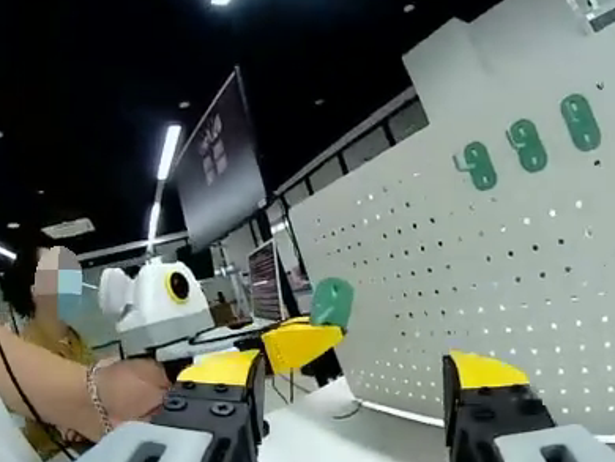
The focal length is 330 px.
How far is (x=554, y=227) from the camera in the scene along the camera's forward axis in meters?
0.220

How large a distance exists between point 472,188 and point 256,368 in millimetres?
260

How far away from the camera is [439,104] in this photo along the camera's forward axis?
2653 mm

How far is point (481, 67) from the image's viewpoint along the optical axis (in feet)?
7.450

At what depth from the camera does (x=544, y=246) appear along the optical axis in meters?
0.230

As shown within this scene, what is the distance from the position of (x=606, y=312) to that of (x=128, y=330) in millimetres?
381

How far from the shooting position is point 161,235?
19.511 feet

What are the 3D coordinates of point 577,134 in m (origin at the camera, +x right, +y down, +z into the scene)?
(0.203, -0.069, 0.184)

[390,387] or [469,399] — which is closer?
[469,399]

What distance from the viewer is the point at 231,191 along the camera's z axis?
2.764 ft

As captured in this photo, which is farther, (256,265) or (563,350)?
(256,265)

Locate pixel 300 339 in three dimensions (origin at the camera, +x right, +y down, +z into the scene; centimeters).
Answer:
(-0.5, 6.7, 19.9)

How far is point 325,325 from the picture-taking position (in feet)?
0.672

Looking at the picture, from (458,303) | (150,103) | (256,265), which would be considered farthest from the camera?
(150,103)

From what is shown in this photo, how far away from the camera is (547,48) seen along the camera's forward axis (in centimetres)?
181.6

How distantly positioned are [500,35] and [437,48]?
0.605m

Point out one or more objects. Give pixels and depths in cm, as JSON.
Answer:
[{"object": "mounting plate", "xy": [611, 270], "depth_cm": 18.0}, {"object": "hook assembly", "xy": [330, 300], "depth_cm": 20.7}]

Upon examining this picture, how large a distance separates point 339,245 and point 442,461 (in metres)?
0.330
